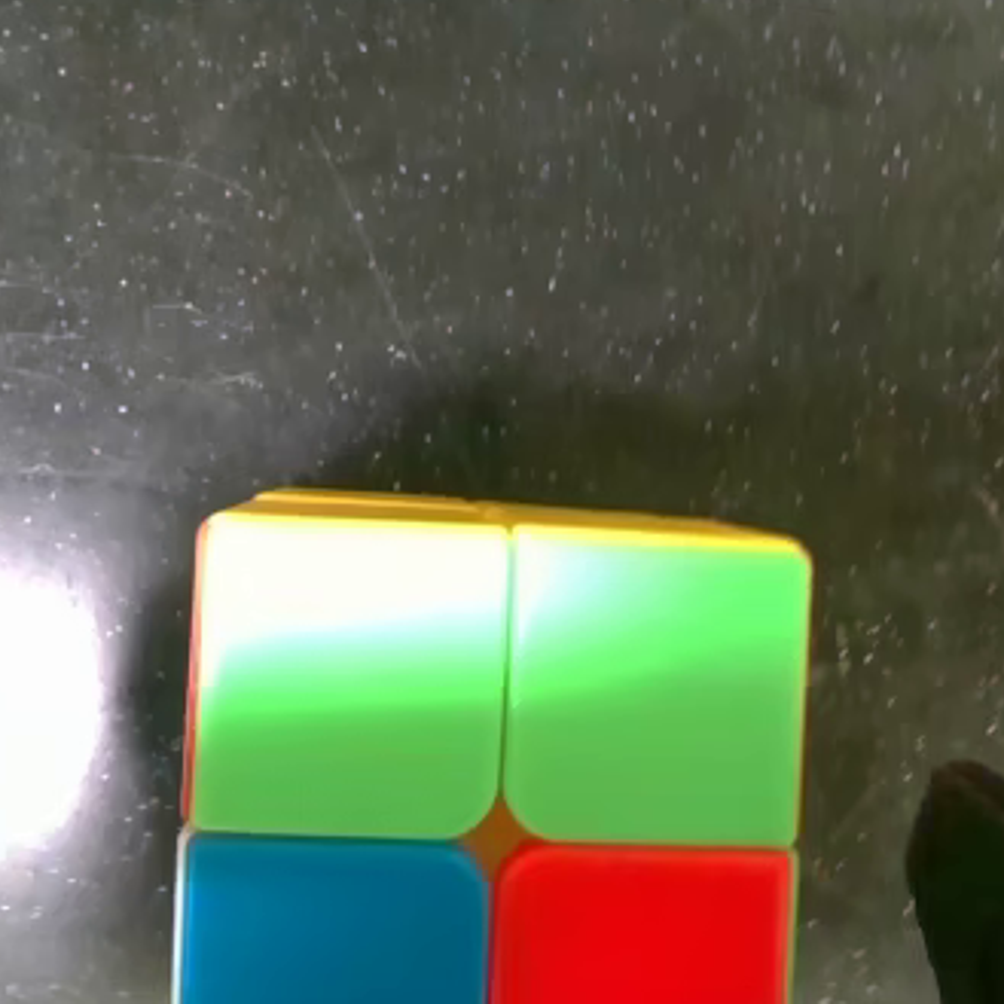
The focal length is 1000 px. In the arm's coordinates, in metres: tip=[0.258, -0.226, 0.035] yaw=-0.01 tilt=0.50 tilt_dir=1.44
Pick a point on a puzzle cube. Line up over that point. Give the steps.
Puzzle cube: pixel (495, 776)
Going straight down, the gripper lands at: (443, 771)
Error right in the image ≈ 0.003 m
Error up in the image ≈ 0.006 m
Image right, in the arm's axes = (cos(yaw), sin(yaw)) = (cos(-0.01), sin(-0.01)) = (1.000, -0.010)
Image up, in the arm's axes = (-sin(yaw), cos(yaw)) = (0.010, 1.000)
Move = error right × image right + error up × image up = 0.003 × (1.000, -0.010) + 0.006 × (0.010, 1.000) = (0.003, 0.006) m
New position = tip + move = (0.258, -0.226) + (0.003, 0.006) = (0.261, -0.220) m
Distance to move = √(0.003² + 0.006²) = 0.007 m
Lined up before moving (within 0.02 m)? 0.007 < 0.02, so yes
